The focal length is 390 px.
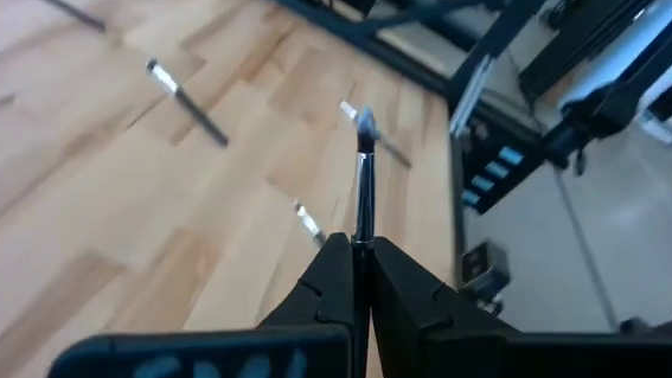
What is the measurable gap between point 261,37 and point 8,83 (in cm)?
33.3

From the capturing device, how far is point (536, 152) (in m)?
0.756

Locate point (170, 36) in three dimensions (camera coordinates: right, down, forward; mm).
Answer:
(-206, -190, 468)

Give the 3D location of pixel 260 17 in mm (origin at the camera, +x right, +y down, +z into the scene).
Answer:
(-123, -278, 613)

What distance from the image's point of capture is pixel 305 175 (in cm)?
41.7

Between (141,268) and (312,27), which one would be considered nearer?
(141,268)

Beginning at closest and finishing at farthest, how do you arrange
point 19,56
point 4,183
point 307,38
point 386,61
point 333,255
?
point 333,255
point 4,183
point 19,56
point 307,38
point 386,61

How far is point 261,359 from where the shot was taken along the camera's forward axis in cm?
3.6

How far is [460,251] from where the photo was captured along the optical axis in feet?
1.490

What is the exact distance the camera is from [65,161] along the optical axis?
29.6 cm

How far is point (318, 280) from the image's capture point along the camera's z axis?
0.252 feet

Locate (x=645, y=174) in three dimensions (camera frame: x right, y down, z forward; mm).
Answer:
(3332, -153, 4148)

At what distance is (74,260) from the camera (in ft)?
0.831

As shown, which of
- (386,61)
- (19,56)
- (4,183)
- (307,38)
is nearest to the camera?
(4,183)

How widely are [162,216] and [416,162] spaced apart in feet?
1.148

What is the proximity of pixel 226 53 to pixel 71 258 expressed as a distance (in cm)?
33.7

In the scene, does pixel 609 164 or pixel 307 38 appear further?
pixel 609 164

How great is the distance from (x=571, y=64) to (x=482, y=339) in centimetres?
449.8

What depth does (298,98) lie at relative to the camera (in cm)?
51.0

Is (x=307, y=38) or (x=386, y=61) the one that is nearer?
(x=307, y=38)

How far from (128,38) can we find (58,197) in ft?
0.778

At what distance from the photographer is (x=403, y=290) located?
7.3 cm

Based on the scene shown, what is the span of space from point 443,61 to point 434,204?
1.511 ft
